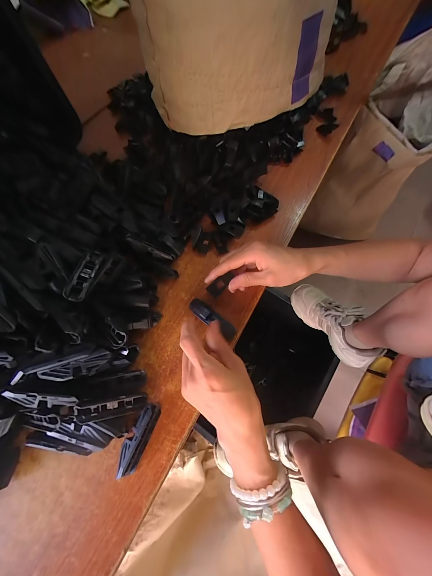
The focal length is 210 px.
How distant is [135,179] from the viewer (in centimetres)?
34.5

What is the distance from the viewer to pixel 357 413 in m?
0.481

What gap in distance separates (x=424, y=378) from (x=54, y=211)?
0.564m

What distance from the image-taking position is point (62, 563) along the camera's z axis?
0.684 ft

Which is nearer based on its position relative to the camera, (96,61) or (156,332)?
(156,332)

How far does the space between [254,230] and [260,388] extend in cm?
51.9

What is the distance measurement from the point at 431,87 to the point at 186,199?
0.850 metres

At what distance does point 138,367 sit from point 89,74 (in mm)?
797

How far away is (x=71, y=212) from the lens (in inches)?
11.13

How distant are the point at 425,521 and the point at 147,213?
0.407 meters

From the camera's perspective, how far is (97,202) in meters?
0.291

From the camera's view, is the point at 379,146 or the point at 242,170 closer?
the point at 242,170

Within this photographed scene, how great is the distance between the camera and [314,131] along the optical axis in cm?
42.6

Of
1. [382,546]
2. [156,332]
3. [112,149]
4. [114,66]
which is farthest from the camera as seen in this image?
[114,66]

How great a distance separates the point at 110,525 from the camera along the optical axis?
0.712ft

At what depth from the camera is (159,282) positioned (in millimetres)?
315

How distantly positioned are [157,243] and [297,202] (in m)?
0.246

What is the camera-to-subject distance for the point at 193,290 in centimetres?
31.2

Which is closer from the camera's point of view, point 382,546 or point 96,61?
point 382,546

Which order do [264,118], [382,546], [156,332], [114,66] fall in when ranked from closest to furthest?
1. [382,546]
2. [156,332]
3. [264,118]
4. [114,66]

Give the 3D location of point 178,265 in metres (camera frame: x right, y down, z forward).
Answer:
(-0.058, -0.035, 0.326)

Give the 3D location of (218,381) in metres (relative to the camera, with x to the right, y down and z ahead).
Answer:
(0.002, 0.088, 0.197)

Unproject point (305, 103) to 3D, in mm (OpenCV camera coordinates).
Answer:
(165, -341, 388)
